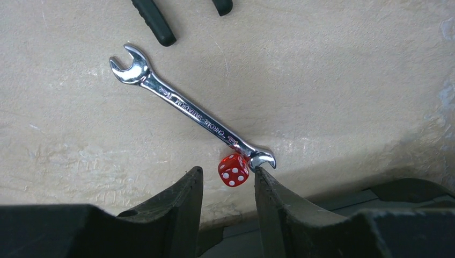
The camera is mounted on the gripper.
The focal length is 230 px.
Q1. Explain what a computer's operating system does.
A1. An operating system manages a computer's hardware and lets other programs run on it.

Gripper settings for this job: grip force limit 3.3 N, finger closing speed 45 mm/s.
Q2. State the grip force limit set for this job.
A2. 3.3 N

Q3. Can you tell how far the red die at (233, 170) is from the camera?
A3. Roughly 16.6 centimeters

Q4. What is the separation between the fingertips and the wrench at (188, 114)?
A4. Roughly 5.1 centimeters

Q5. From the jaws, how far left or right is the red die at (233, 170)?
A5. Right: 0.3 centimeters

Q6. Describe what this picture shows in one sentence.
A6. A robot gripper's dark fingers are near a red die with white dots and a shiny metal wrench on a pale, worn surface, with dark handles at the top edge.

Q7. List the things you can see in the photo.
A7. I can see a silver wrench, a red die, two dark handle-like ends at the top, and dark gripper fingers.

